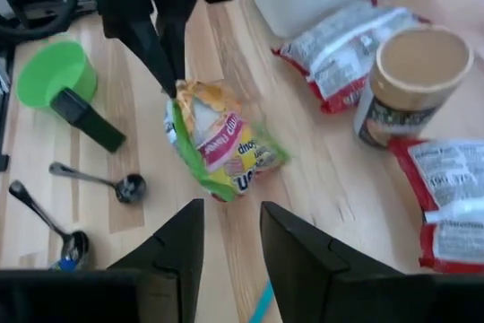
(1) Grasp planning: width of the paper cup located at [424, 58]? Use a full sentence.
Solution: The paper cup located at [424, 58] is approximately 60 mm in width.
